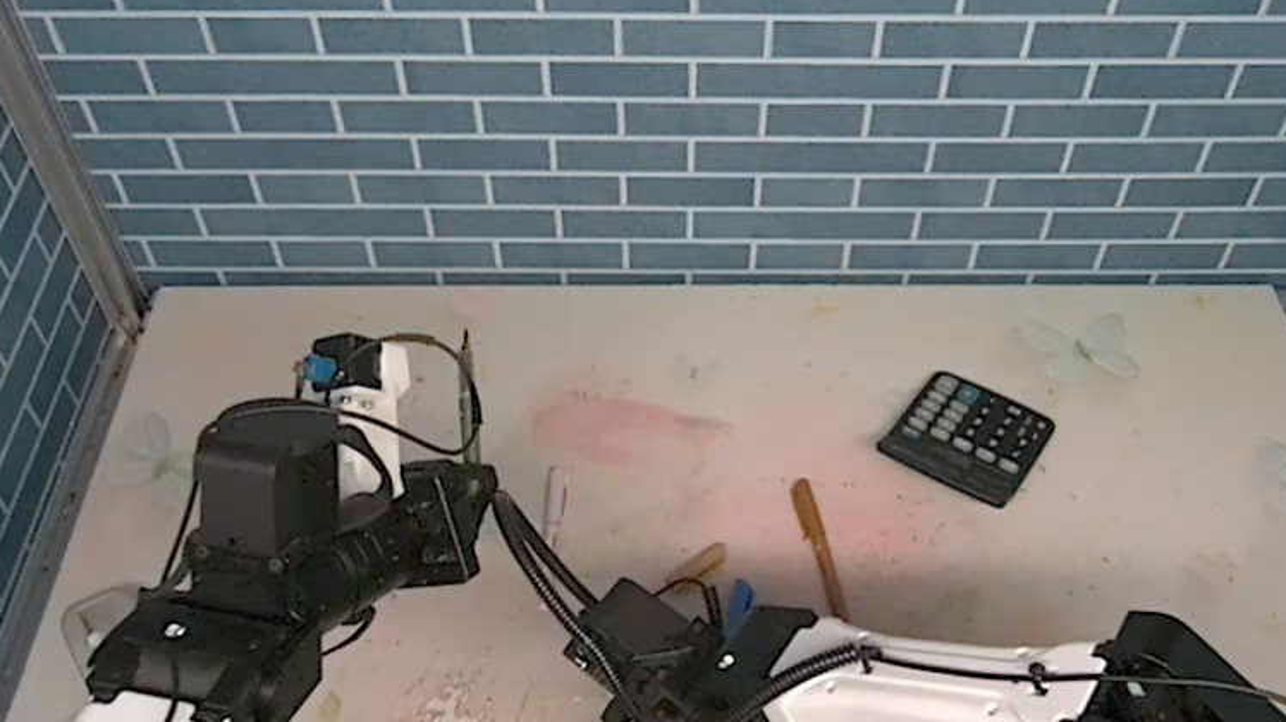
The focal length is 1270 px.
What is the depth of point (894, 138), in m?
1.131
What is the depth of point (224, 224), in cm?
121.6
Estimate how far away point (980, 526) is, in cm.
106.0
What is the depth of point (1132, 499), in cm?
110.0
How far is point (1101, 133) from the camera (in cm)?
112.1
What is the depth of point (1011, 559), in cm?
105.0
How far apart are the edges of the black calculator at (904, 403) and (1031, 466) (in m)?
0.121
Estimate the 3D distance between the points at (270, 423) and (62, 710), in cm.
49.6
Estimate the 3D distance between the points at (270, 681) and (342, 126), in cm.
68.0
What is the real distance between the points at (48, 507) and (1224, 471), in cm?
104.8
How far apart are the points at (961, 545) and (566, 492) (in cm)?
33.7
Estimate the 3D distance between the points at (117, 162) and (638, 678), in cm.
74.8
